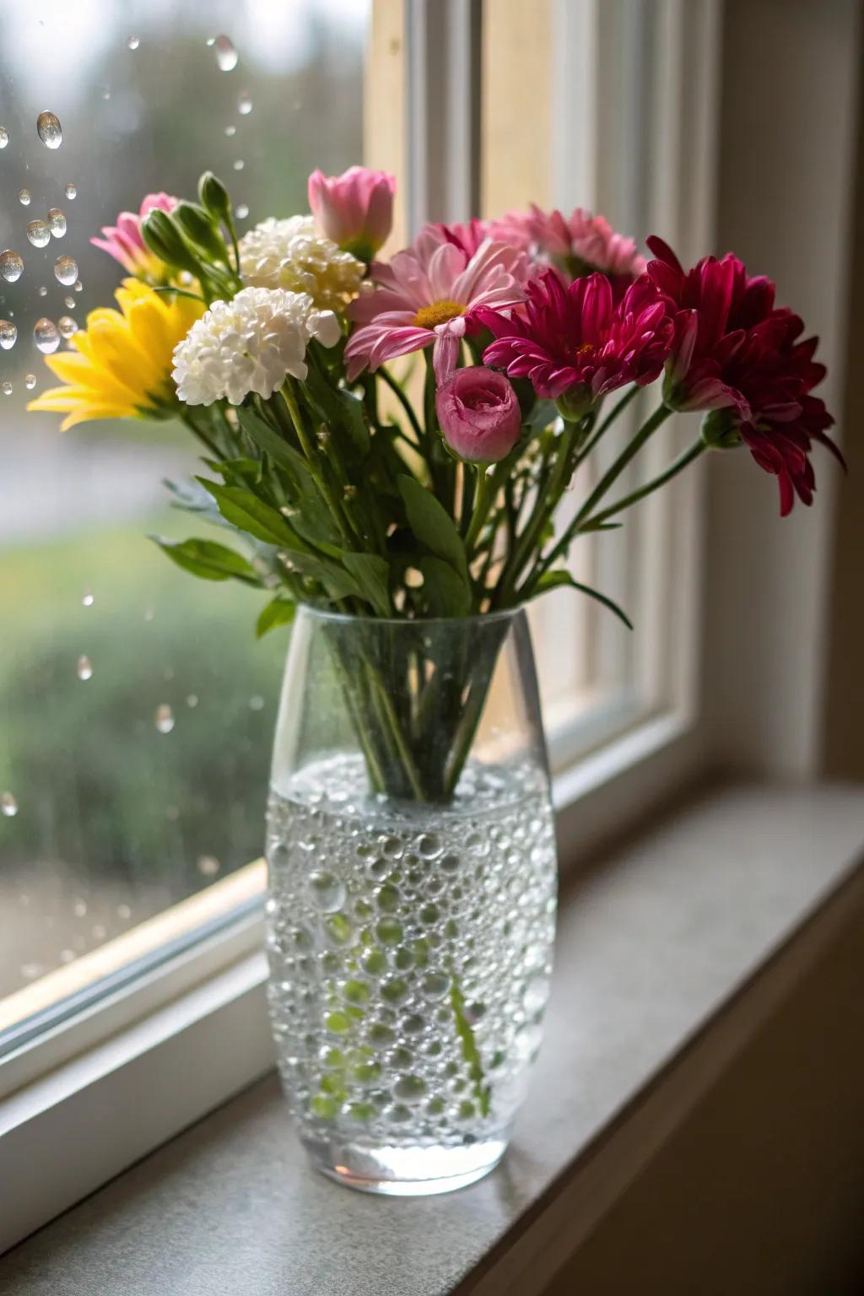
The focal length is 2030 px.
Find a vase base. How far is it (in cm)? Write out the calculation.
Pixel: (406, 1167)
Edges: (315, 1167), (496, 1164)
Apparent size = sqrt((496 - 315)^2 + (1167 - 1164)^2) = 181 px
True size: about 7.1 cm
Depth = focal length * true size / apparent size = 2030 * 7.1 / 181 = 79.6 cm
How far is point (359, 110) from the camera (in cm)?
93.3
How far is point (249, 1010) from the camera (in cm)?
88.7
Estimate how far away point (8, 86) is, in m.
0.742
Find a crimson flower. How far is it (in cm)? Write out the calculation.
Pixel: (743, 364)
Edges: (656, 237), (811, 499)
Apparent size = sqrt((811 - 656)^2 + (499 - 237)^2) = 304 px
True size: about 10.3 cm
Depth = focal length * true size / apparent size = 2030 * 10.3 / 304 = 68.8 cm
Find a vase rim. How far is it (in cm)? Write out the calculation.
Pixel: (411, 621)
Edges: (297, 608), (517, 616)
Apparent size = sqrt((517 - 297)^2 + (616 - 608)^2) = 220 px
True size: about 8.2 cm
Depth = focal length * true size / apparent size = 2030 * 8.2 / 220 = 75.7 cm
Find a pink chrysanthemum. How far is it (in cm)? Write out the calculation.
Pixel: (580, 337)
Edges: (488, 348), (672, 332)
Apparent size = sqrt((672 - 488)^2 + (348 - 332)^2) = 185 px
True size: about 6.0 cm
Depth = focal length * true size / apparent size = 2030 * 6.0 / 185 = 65.8 cm
